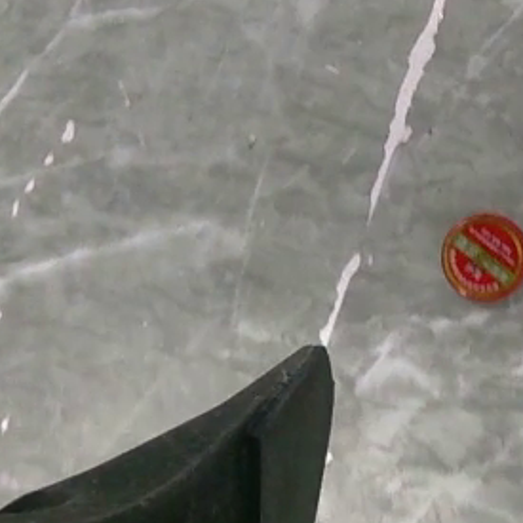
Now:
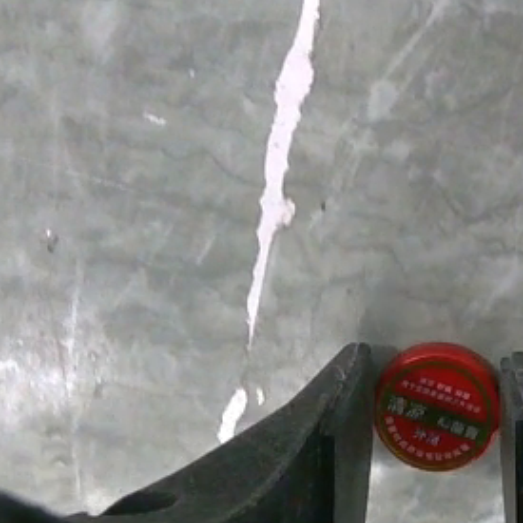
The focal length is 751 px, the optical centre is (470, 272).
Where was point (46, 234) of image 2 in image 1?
[250, 137]
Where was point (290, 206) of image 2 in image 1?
[408, 130]
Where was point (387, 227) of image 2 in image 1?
[469, 148]
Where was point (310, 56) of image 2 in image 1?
[434, 37]
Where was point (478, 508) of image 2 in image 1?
[513, 358]
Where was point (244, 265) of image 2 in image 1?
[373, 167]
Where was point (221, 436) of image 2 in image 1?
[339, 287]
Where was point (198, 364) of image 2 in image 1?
[332, 233]
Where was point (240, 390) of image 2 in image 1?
[357, 255]
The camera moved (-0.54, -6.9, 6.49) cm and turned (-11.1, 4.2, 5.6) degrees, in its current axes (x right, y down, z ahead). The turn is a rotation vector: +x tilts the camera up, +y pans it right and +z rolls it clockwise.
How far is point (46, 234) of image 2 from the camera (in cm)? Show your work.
In image 1: (250, 137)
Lens distortion: small
With the camera's turn undone = (250, 137) rotated by (11.1, -4.2, -5.6) degrees = (154, 1)
Shift in y = 1 - 234 = -233 px
Pixels from centre = 1 - 272 = -271 px
Depth = (focal length · move down - pixels from centre · move ahead) / shift = (751 · (-6.9) - (-271) · 6.49) / (-233) = (-5181.9 - (-1758.79)) / (-233) = -3423.11 / (-233) = 14.7 cm
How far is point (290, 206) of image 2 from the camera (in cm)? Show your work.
In image 1: (408, 130)
Lens distortion: small
With the camera's turn undone = (408, 130) rotated by (11.1, -4.2, -5.6) degrees = (325, -20)
Shift in y = -20 - 206 = -226 px
Pixels from centre = -20 - 272 = -292 px
Depth = (focal length · move down - pixels from centre · move ahead) / shift = (751 · (-6.9) - (-292) · 6.49) / (-226) = (-5181.9 - (-1895.08)) / (-226) = -3286.82 / (-226) = 14.5 cm
